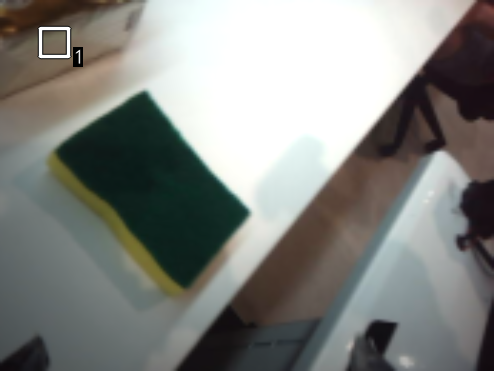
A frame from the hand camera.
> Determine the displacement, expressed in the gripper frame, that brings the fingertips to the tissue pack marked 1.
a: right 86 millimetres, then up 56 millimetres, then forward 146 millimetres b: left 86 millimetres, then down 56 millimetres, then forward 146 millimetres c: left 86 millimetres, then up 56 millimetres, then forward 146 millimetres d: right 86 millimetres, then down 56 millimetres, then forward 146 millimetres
c: left 86 millimetres, then up 56 millimetres, then forward 146 millimetres
